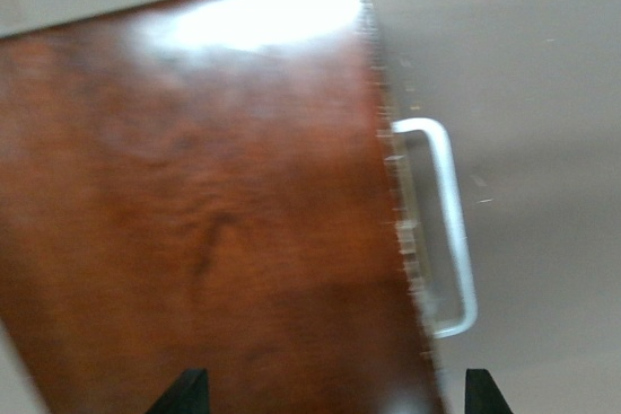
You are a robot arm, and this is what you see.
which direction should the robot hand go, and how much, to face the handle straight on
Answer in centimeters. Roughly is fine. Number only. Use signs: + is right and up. [8, 12]
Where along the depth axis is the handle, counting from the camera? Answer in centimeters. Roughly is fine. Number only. 45
